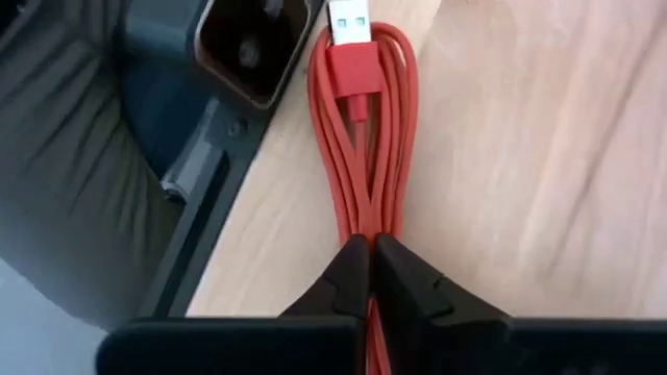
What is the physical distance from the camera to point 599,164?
3.93 inches

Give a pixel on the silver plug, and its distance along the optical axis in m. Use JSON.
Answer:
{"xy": [349, 21], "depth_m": 0.106}

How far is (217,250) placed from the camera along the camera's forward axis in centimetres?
12.5

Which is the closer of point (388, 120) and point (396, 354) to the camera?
point (396, 354)

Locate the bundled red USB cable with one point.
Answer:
(359, 156)

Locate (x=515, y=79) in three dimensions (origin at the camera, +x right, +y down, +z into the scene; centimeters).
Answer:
(5.8, -3.5, 10.7)

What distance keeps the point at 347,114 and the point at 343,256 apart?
49 mm

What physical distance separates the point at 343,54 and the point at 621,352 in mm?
96

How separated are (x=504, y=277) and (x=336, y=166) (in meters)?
0.06

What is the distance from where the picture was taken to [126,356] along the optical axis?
3.5cm

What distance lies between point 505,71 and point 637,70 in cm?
3.7

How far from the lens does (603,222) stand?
9.8cm

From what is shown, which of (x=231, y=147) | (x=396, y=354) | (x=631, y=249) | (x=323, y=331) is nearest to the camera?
(x=323, y=331)

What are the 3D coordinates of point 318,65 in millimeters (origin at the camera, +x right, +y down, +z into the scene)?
(-6, -39, 106)

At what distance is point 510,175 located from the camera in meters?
0.10

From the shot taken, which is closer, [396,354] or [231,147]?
[396,354]

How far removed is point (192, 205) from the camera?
129 millimetres

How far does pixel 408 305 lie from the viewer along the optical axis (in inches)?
2.60

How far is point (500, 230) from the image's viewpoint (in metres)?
0.10
